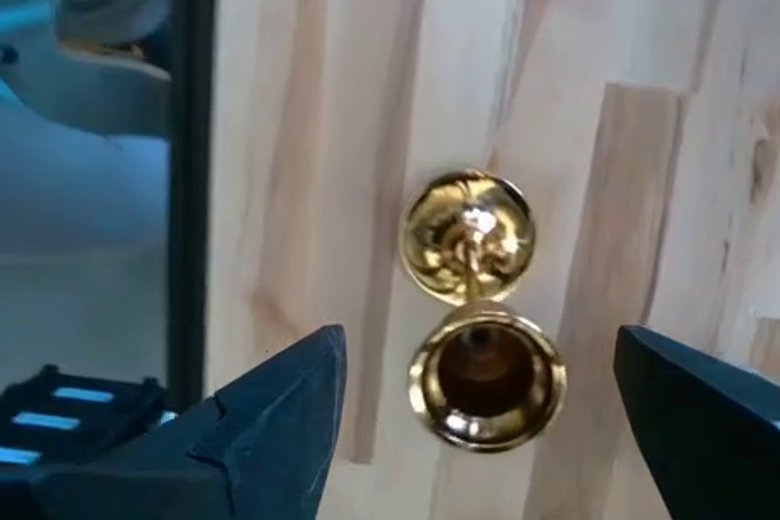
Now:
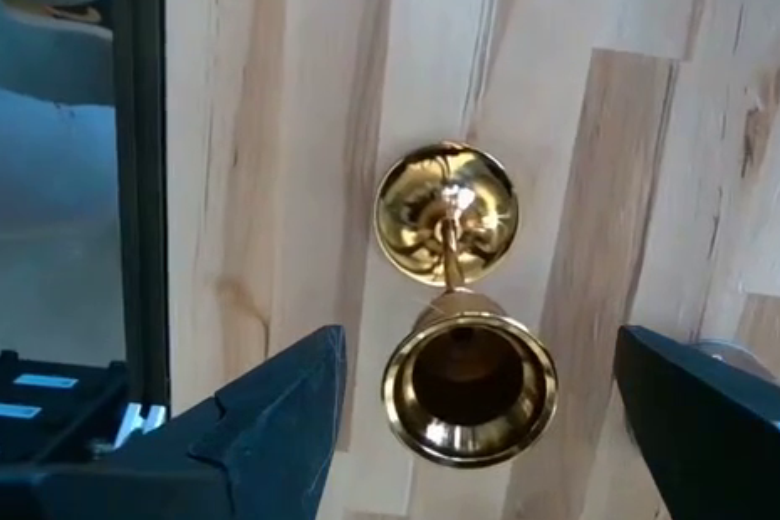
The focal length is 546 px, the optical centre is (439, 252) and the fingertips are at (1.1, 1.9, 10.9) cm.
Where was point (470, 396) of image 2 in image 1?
[488, 393]
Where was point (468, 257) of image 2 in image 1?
[487, 277]
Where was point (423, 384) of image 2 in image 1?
[446, 379]
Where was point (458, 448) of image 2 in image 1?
[476, 435]
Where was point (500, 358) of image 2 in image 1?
[514, 359]
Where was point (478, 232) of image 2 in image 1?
[498, 254]
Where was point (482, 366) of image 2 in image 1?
[498, 366]
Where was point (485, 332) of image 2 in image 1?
[500, 332]
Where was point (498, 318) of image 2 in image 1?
[512, 317]
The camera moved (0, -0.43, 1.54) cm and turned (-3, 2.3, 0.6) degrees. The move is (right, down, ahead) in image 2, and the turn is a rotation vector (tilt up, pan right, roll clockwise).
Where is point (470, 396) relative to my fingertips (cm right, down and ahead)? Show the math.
In image 1: (488, 393)
Lens distortion: small
Without the rotation = (488, 393) rotated by (3, -2.3, -0.6) degrees = (467, 362)
Disparity in y = 362 - 396 = -34 px
Pixels from centre = 362 - 252 = 110 px
Depth = (focal length * move down - pixels from centre * move ahead) / disparity = (546 * (-0.43) - 110 * 1.54) / (-34) = (-234.78 - 169.4) / (-34) = -404.18 / (-34) = 11.9 cm
Right of the camera = (x - centre x) * depth / focal length = (470 - 439) * 11.9 / 546 = 0.7 cm
Down from the camera = (y - centre y) * depth / focal length = (396 - 252) * 11.9 / 546 = 3.1 cm
From the fingertips = (right, down, depth) - fingertips = (0.7, 3.1, 11.9) - (1.1, 1.9, 10.9) = (-0.4, 1.2, 1.0) cm
If I closed now, would that point be between the fingertips? maybe
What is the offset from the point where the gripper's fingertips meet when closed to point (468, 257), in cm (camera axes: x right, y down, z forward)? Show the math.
In image 1: (487, 277)
Lens distortion: small
Without the rotation = (487, 277) rotated by (3, -2.3, -0.6) degrees = (465, 248)
Disparity in y = 248 - 257 = -9 px, too small to triangulate
Estimated depth ≈ 25.3 cm
Right of the camera = (x - centre x) * depth / focal length = (468 - 439) * 25.3 / 546 = 1.3 cm
Down from the camera = (y - centre y) * depth / focal length = (257 - 252) * 25.3 / 546 = 0.2 cm
From the fingertips = (right, down, depth) - fingertips = (1.3, 0.2, 25.3) - (1.1, 1.9, 10.9) = (0.2, -1.7, 14.4) cm
If I closed now, would that point be between the fingertips? no
